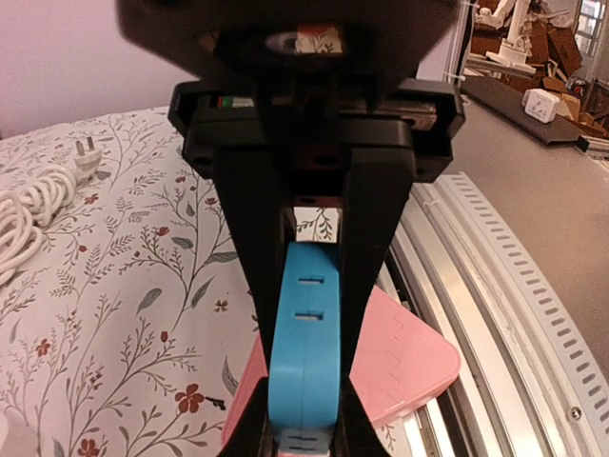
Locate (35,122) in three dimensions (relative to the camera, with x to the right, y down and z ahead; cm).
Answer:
(-57.8, -22.1, 51.9)

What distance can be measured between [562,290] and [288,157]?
279 millimetres

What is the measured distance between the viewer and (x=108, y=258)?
242 mm

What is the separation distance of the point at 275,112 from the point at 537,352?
23.5 cm

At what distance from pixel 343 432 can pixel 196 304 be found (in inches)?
6.81

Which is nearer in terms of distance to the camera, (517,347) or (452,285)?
(517,347)

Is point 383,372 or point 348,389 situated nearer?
point 348,389

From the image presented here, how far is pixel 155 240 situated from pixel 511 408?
0.299 metres

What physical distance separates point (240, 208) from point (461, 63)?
2.163 feet

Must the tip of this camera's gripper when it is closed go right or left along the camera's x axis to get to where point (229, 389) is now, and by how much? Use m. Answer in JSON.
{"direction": "left", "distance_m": 0.042}

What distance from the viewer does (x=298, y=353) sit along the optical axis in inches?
2.85

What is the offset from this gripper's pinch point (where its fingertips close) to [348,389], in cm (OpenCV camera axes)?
(1.3, -0.6, -1.1)

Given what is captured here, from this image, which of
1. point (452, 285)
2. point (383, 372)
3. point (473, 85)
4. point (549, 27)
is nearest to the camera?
point (383, 372)

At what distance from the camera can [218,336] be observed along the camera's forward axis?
0.646 feet

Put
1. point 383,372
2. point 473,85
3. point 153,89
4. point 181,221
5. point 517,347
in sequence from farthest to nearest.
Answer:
point 473,85
point 153,89
point 181,221
point 517,347
point 383,372

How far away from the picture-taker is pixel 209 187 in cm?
32.1

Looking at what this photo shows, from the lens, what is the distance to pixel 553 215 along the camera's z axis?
0.993 ft

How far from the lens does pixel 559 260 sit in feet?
0.819

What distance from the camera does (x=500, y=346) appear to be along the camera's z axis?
0.189 metres

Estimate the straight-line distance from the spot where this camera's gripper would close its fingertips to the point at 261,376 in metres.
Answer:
0.064

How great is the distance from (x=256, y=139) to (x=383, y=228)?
0.045 metres

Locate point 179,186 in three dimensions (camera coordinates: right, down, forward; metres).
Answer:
(-0.127, -0.039, 0.321)

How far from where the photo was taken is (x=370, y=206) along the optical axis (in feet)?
0.302

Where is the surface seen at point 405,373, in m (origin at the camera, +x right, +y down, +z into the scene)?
(0.054, 0.078, 0.150)

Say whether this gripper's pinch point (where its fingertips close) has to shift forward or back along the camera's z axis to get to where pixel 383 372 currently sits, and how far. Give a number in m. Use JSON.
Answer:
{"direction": "forward", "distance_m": 0.059}

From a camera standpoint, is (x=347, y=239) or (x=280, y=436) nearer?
(x=280, y=436)

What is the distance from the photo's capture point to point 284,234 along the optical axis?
0.338ft
